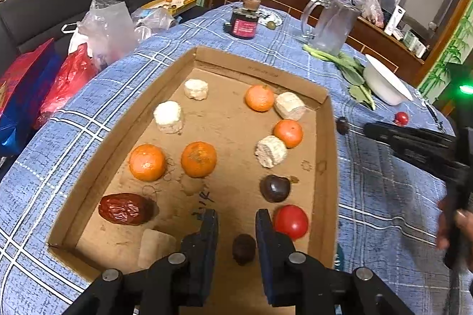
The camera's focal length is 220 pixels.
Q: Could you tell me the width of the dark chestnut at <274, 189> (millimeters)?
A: ~28 millimeters
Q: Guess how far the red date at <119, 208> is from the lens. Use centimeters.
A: ~14.6 centimeters
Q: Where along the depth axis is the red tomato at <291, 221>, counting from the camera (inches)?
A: ~6.8 inches
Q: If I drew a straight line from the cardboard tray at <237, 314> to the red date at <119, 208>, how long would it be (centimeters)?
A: ~12.1 centimeters
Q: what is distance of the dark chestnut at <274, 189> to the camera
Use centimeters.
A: ~19.3 centimeters
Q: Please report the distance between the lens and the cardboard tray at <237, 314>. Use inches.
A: ~5.5 inches
